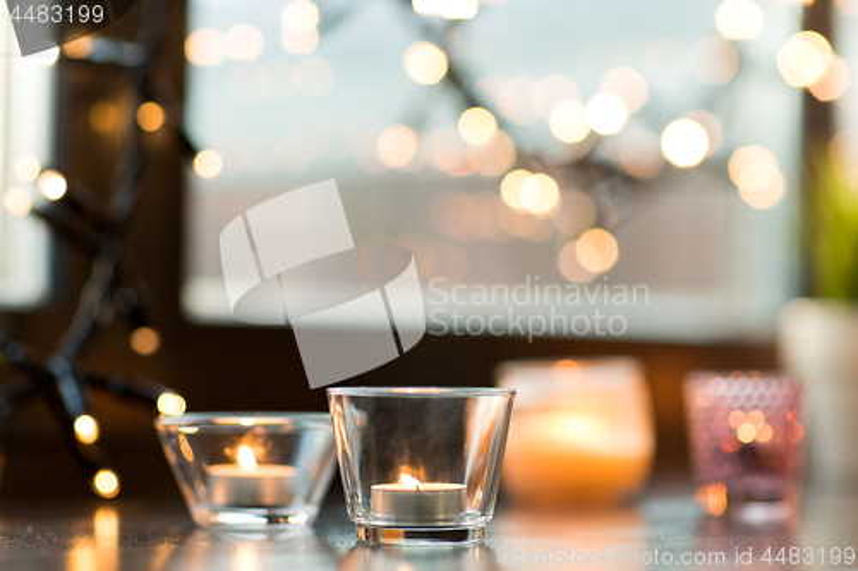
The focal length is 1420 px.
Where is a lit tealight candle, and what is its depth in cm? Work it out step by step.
Location: (417, 501)
Edges: (371, 499), (465, 501)
Apparent size = sqrt((465 - 371)^2 + (501 - 499)^2) = 94 px
True size: about 3.8 cm
Distance = focal length * true size / apparent size = 1420 * 3.8 / 94 = 57.4 cm
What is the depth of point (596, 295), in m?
0.974
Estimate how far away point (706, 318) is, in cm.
104.4
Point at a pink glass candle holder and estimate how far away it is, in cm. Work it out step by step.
Location: (745, 441)
Edges: (733, 372), (759, 516)
Apparent size = sqrt((759 - 733)^2 + (516 - 372)^2) = 146 px
True size: about 7.7 cm
Distance = focal length * true size / apparent size = 1420 * 7.7 / 146 = 74.9 cm
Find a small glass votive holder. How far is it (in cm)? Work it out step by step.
Location: (421, 460)
Edges: (338, 456), (501, 462)
Apparent size = sqrt((501 - 338)^2 + (462 - 456)^2) = 163 px
True size: about 6.5 cm
Distance = focal length * true size / apparent size = 1420 * 6.5 / 163 = 56.6 cm
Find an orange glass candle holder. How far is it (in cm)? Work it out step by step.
Location: (577, 431)
Edges: (529, 504), (628, 357)
Apparent size = sqrt((628 - 529)^2 + (504 - 357)^2) = 177 px
True size: about 9.5 cm
Distance = focal length * true size / apparent size = 1420 * 9.5 / 177 = 76.2 cm
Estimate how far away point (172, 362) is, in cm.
84.4
